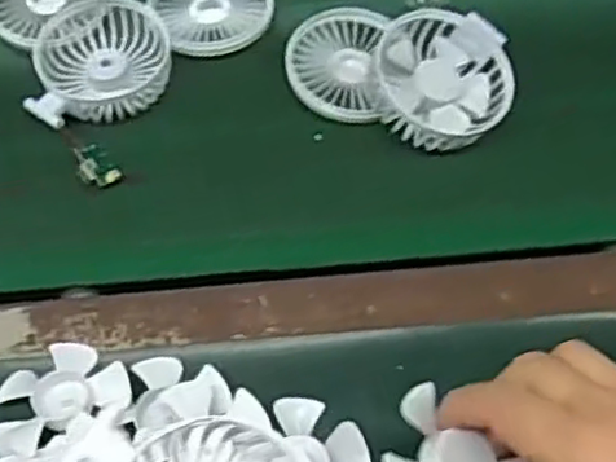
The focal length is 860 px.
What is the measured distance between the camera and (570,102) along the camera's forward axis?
697 mm

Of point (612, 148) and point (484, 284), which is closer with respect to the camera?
point (484, 284)

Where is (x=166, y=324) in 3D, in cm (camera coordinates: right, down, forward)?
(-8.2, 5.4, 49.2)

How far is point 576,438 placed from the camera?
0.313 meters

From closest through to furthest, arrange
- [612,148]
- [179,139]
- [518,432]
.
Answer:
[518,432]
[179,139]
[612,148]

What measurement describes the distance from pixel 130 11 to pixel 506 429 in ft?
1.330

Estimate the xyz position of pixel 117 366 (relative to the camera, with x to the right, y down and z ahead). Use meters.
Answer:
(-0.105, 0.075, 0.463)

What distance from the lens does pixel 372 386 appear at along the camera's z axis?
46.4cm

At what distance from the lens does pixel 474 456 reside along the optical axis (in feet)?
1.200

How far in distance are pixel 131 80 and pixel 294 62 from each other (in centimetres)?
11.1

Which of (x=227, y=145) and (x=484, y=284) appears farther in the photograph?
(x=227, y=145)

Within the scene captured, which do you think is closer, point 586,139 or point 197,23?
point 197,23

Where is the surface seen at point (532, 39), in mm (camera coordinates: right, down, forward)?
(174, -149, 709)

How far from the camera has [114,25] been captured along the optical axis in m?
0.599

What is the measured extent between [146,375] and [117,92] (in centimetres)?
20.6

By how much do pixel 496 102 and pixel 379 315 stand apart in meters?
0.167

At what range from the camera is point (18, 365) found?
0.474 metres

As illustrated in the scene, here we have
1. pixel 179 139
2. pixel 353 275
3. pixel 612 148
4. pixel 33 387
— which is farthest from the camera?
pixel 612 148

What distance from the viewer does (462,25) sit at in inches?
23.09

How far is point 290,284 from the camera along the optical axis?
0.510m

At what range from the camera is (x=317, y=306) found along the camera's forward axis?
50.2cm

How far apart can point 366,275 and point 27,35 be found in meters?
0.297

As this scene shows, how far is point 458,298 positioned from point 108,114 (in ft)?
0.837
